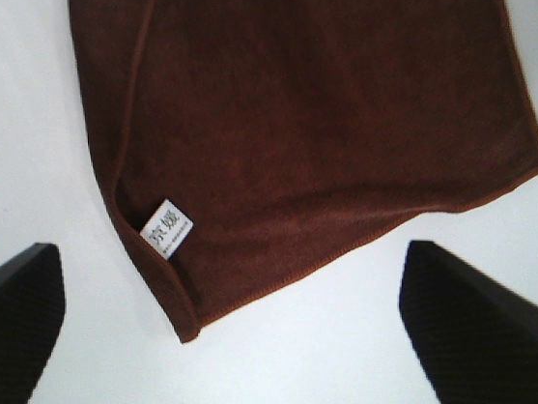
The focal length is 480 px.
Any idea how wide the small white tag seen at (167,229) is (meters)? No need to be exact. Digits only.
0.03
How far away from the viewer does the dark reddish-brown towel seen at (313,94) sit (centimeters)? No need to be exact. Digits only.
34
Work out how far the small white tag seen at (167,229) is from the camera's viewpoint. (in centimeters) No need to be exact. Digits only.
32
